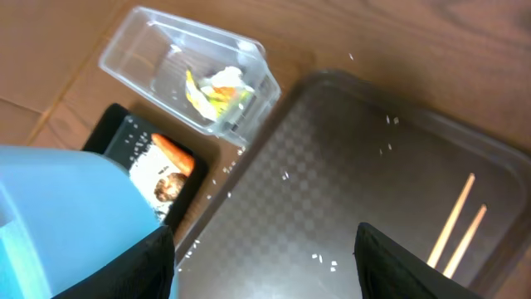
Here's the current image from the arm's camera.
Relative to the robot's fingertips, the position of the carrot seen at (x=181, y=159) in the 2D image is higher.
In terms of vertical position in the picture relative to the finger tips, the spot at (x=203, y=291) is further down.
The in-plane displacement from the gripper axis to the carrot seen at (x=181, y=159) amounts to 129 mm left and 117 mm down.
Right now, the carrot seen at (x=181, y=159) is 347 mm from the gripper tips.
